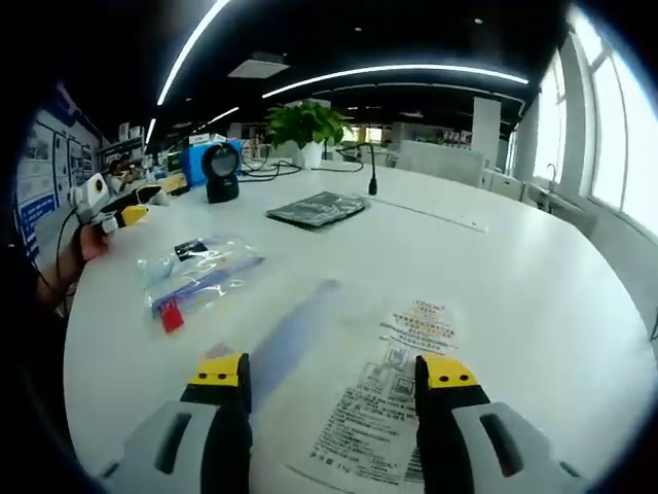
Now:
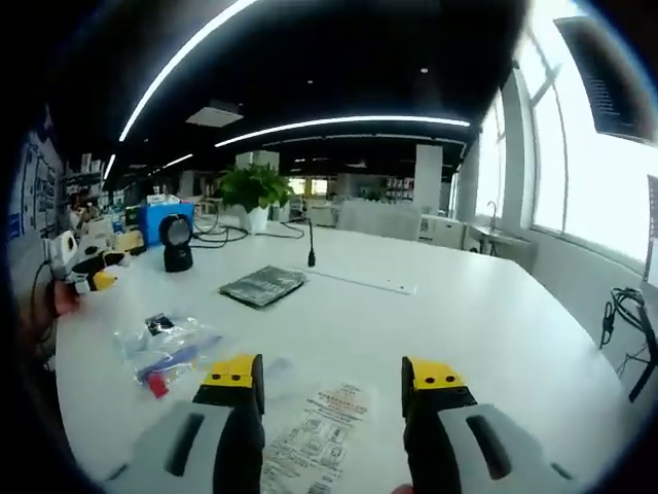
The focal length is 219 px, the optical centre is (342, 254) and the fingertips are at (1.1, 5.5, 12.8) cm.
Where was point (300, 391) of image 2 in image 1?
[368, 313]
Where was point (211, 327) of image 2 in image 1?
[253, 249]
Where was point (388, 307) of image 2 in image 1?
[460, 239]
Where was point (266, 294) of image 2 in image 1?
[322, 215]
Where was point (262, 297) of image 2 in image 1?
[318, 218]
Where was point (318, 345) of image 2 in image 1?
[383, 269]
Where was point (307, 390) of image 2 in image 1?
[377, 311]
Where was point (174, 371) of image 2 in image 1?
[200, 295]
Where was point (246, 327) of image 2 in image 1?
[297, 248]
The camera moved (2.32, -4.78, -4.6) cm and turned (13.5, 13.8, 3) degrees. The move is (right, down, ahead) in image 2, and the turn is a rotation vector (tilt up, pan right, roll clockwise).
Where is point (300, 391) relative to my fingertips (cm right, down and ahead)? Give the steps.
Match in image 1: (368, 313)
Lens distortion: too large to triangulate
Estimated depth ≈ 17.7 cm
Right of the camera ≈ -4.0 cm
Down from the camera ≈ 13.2 cm
From the fingertips = (right, down, depth) − fingertips = (-4.0, 13.2, 17.7) − (1.1, 5.5, 12.8) = (-5.1, 7.7, 4.9) cm
Between the fingers? no
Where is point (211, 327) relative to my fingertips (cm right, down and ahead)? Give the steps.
Match in image 1: (253, 249)
Lens distortion: too large to triangulate
Estimated depth ≈ 25.1 cm
Right of the camera ≈ -18.2 cm
Down from the camera ≈ 10.2 cm
From the fingertips = (right, down, depth) − fingertips = (-18.2, 10.2, 25.1) − (1.1, 5.5, 12.8) = (-19.3, 4.7, 12.3) cm
Between the fingers? no
